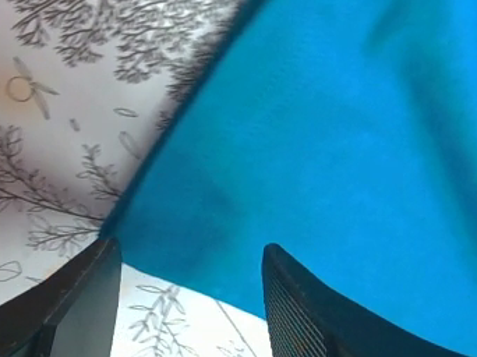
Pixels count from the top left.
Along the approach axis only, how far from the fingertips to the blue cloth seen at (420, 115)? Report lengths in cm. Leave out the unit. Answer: 3.8
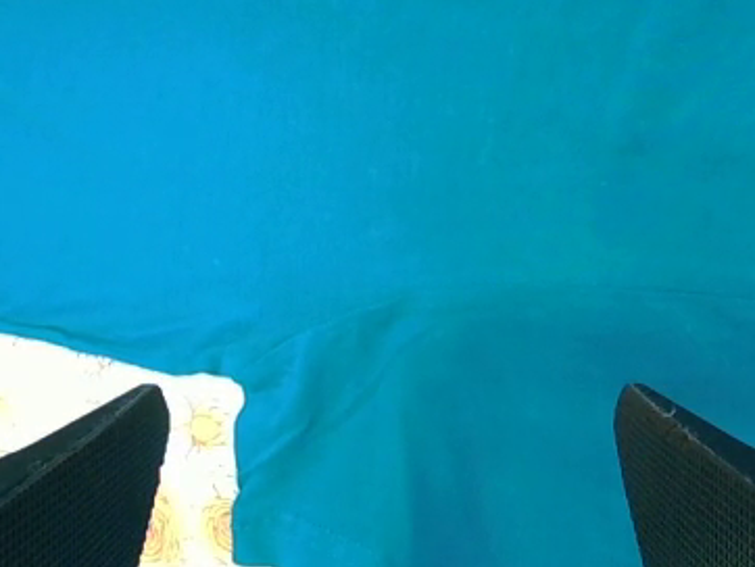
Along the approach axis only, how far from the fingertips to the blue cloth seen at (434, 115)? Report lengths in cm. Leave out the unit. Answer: 9.7
